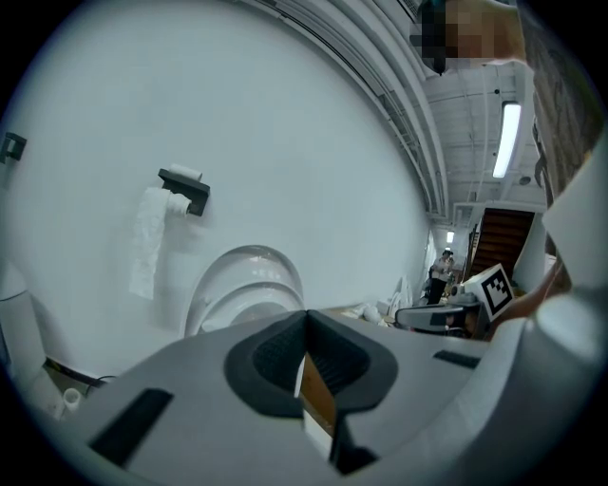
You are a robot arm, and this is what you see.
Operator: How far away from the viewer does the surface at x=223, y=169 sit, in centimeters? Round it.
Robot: 48
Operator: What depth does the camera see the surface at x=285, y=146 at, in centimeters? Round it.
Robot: 61
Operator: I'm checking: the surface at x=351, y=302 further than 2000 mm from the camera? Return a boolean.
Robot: false
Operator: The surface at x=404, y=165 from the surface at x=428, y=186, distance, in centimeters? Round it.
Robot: 87
